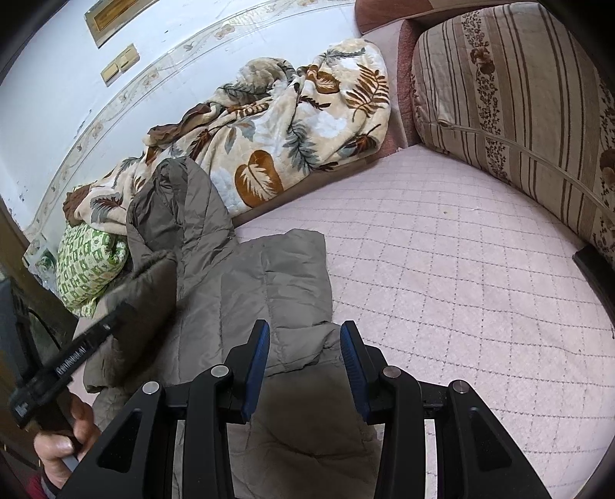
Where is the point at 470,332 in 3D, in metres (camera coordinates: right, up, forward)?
(0.164, -0.066, 0.184)

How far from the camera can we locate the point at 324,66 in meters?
0.48

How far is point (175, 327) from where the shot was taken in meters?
0.29

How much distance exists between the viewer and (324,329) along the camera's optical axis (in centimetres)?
21.8

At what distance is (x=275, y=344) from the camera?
0.715 feet

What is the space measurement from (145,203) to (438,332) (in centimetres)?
58.2

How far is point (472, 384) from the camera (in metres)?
0.15

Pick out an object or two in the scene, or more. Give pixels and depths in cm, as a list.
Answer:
- sleeve (150, 295): 22.3 cm
- jacket (261, 284): 28.5 cm

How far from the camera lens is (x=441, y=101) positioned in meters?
0.34

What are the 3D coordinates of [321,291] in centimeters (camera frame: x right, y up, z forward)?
(1.9, -2.9, 25.6)

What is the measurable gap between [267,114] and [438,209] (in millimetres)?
414

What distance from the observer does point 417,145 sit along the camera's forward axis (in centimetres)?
50.2

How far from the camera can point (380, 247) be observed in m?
0.31

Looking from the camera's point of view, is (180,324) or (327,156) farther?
(327,156)

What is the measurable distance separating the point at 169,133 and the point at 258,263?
519 millimetres

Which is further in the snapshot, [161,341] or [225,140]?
[225,140]

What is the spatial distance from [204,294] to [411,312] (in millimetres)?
274

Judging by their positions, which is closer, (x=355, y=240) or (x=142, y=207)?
(x=355, y=240)
